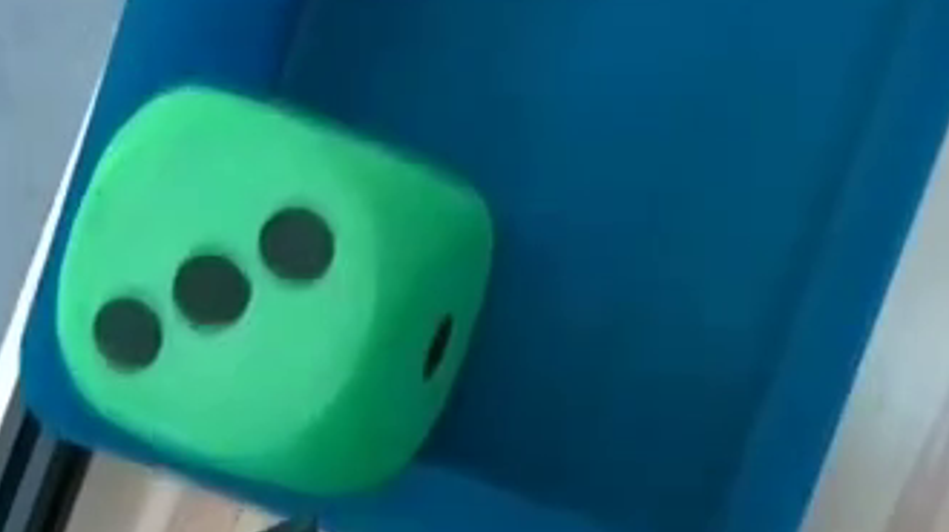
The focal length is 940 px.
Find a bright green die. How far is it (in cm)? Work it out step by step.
Location: (266, 297)
Endpoints: (212, 466), (322, 120)
Apparent size = sqrt((322 - 212)**2 + (466 - 120)**2) = 363 px
True size ~ 7.9 cm
Distance from the camera = focal length * true size / apparent size = 940 * 7.9 / 363 = 20.5 cm
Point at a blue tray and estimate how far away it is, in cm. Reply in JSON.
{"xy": [625, 208], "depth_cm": 26.7}
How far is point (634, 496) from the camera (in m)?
0.271
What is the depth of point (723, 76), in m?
0.262
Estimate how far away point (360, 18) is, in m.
0.270
